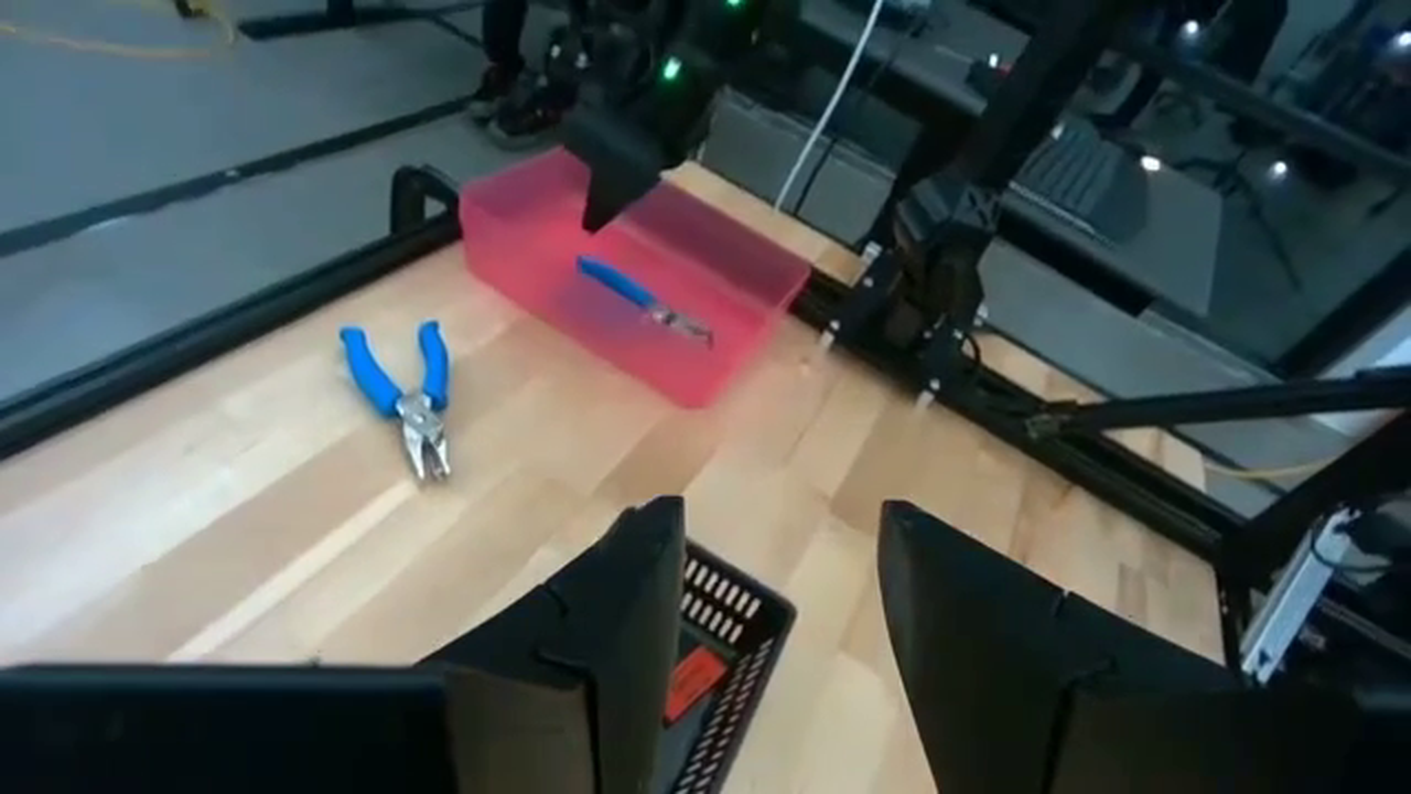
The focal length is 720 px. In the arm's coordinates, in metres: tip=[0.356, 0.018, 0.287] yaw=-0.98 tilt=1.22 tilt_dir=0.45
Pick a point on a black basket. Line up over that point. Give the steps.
Black basket: pixel (737, 616)
Where the gripper would land: below the image
Offset right in the image ~ 0.104 m
Offset up in the image ~ 0.162 m
Image right, in the arm's axes = (cos(yaw), sin(yaw)) = (cos(-0.98), sin(-0.98)) = (0.557, -0.830)
Image up, in the arm's axes = (-sin(yaw), cos(yaw)) = (0.830, 0.557)
Move = offset right * image right + offset up * image up = 0.104 * (0.557, -0.830) + 0.162 * (0.830, 0.557) = (0.192, 0.004) m
Goal = tip + move = (0.356, 0.018) + (0.192, 0.004) = (0.548, 0.022) m
Distance to move = sqrt(0.192**2 + 0.004**2) = 0.192 m
Lined up before the move (within 0.02 m)? 0.192 >= 0.02, so no
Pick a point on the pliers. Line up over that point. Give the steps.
Pliers: pixel (419, 406)
Where the gripper would land: below the image
Offset right in the image ~ -0.110 m
Offset up in the image ~ 0.275 m
Image right, in the arm's axes = (cos(yaw), sin(yaw)) = (cos(-0.98), sin(-0.98)) = (0.557, -0.830)
Image up, in the arm's axes = (-sin(yaw), cos(yaw)) = (0.830, 0.557)
Move = offset right * image right + offset up * image up = -0.110 * (0.557, -0.830) + 0.275 * (0.830, 0.557) = (0.167, 0.244) m
Goal = tip + move = (0.356, 0.018) + (0.167, 0.244) = (0.523, 0.262) m
Distance to move = sqrt(0.167**2 + 0.244**2) = 0.296 m
Lined up before the move (within 0.02 m)? 0.296 >= 0.02, so no
